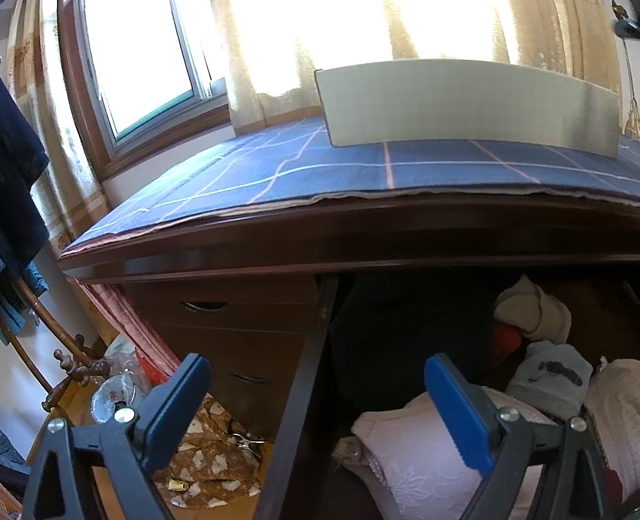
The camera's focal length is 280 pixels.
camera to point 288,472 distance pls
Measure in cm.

About 9.9 cm.

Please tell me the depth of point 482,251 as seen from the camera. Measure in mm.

Somewhere near 155 mm.

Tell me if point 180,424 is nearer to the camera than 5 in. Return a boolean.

True

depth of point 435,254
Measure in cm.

I'd estimate 16.5 cm.

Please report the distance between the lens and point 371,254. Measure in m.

The camera is 0.175 m from point 371,254.

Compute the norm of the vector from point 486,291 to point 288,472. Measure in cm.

The distance is about 18.8 cm.

